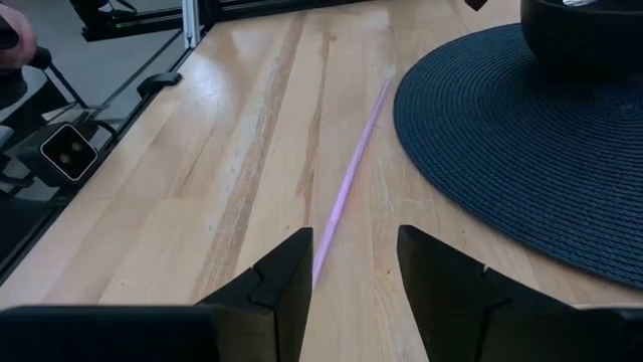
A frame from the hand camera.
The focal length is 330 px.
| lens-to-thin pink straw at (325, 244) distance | 9 in |
